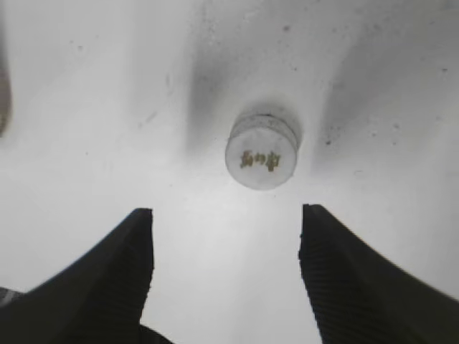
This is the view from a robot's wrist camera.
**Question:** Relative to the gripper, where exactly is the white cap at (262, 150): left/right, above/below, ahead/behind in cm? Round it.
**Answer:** 1 centimeter right; 2 centimeters up; 2 centimeters forward

